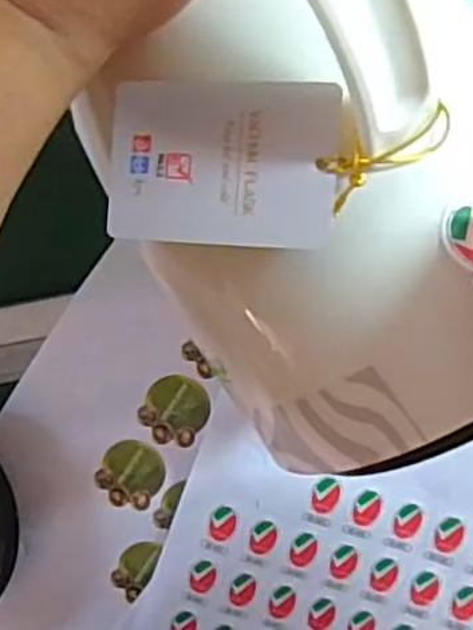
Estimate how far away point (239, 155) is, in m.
0.247
